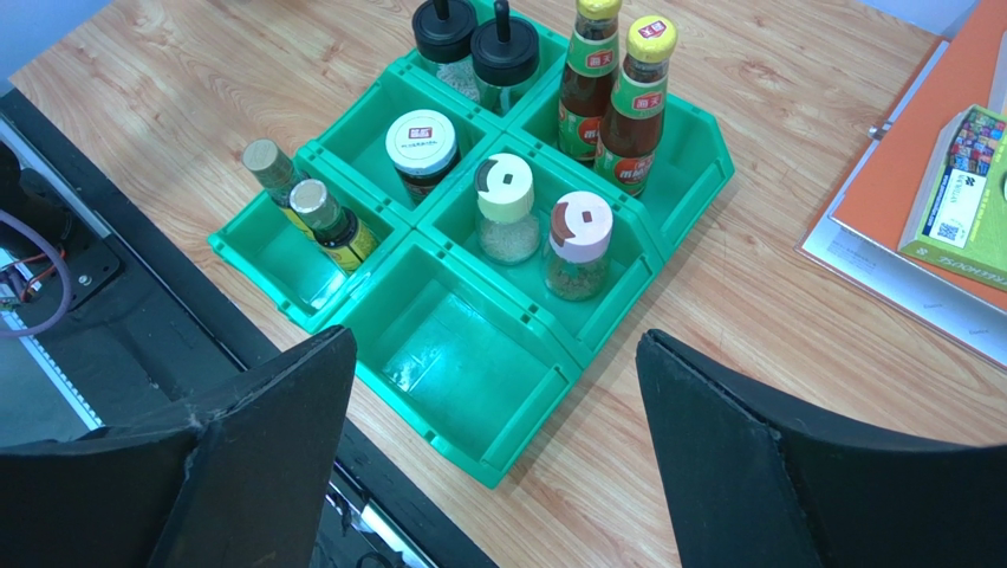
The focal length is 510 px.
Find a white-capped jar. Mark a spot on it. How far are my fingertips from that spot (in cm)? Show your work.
Where the fingertips would meet: at (495, 340), depth ≈ 14.9 cm
White-capped jar: at (421, 141), depth ≈ 43.8 cm
Ahead = object depth − fingertip depth = 43.8 − 14.9 = 28.9 cm
Right of the fingertips ≈ -6.5 cm
Down from the fingertips ≈ -13.7 cm
Total distance = √(ahead² + right² + down²) = √(28.9² + (-6.5)² + (-13.7)²) = 32.6 cm
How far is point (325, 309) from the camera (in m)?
0.408
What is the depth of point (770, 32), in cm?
57.1
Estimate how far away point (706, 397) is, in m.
0.099
